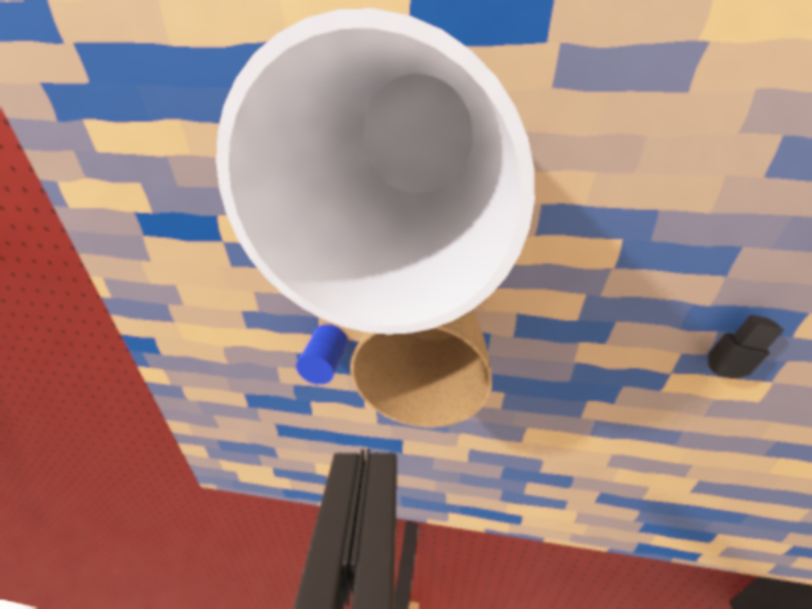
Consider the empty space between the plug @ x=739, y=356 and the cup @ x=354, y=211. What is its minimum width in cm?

approximately 16 cm

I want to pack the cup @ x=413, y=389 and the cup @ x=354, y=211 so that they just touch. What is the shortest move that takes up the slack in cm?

approximately 3 cm

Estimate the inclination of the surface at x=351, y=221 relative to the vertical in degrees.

approximately 7 deg

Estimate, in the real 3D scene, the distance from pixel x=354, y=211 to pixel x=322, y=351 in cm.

approximately 10 cm

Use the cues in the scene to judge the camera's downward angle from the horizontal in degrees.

approximately 55 deg

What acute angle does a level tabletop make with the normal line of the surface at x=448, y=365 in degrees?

approximately 13 deg

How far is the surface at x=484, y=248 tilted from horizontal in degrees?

approximately 82 deg

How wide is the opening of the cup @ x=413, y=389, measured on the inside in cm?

approximately 6 cm

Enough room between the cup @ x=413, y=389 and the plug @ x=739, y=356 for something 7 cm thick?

yep

